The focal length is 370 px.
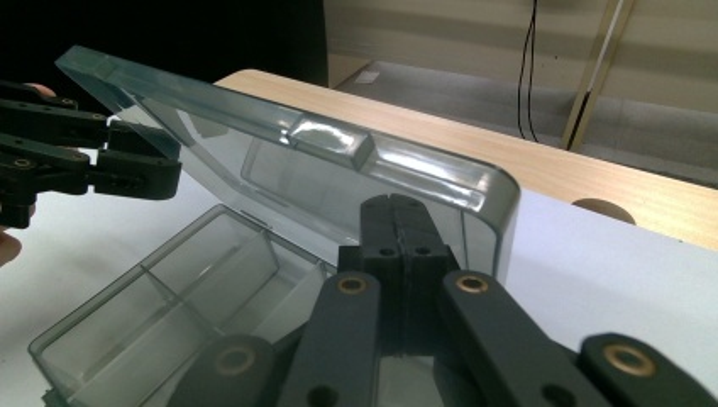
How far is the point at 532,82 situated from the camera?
1342mm

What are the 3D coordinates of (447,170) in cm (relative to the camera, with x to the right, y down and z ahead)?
(2.1, -0.7, 8.5)

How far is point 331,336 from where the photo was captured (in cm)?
5.7

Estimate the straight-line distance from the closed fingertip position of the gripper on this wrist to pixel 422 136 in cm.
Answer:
32.0

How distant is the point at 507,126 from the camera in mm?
1535

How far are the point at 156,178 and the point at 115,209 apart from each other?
0.173 m

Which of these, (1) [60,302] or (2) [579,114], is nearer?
(1) [60,302]

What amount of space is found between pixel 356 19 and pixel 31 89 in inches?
58.87

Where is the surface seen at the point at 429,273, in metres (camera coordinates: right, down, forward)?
(0.015, 0.015, 0.077)

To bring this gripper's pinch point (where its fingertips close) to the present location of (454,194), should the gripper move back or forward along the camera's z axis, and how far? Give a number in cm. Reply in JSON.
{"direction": "back", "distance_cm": 3.0}

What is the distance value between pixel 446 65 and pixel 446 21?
0.166 meters

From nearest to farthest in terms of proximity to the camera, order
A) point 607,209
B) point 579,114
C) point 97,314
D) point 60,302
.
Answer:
point 97,314, point 60,302, point 607,209, point 579,114

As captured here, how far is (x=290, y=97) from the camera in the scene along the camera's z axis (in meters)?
0.510

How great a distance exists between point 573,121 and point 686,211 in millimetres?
1239

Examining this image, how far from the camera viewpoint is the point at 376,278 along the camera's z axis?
7.8 cm

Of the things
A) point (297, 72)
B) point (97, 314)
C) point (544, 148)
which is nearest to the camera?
point (97, 314)

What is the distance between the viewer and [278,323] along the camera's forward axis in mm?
195

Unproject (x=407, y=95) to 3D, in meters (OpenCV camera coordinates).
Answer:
(0.240, -0.525, 1.807)

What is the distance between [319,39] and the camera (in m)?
1.256

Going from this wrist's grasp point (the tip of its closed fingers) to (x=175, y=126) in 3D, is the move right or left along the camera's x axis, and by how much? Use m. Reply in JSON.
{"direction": "left", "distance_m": 0.092}

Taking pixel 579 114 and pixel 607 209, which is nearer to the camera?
pixel 607 209

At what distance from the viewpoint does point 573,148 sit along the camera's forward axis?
4.744 feet

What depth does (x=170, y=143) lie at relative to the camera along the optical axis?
0.642 feet

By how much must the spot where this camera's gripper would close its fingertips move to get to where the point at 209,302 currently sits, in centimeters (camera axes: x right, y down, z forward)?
(-9.8, 5.3, 10.7)

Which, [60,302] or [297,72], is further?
[297,72]

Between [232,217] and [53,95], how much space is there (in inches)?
4.96

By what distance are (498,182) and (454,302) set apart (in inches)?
1.23
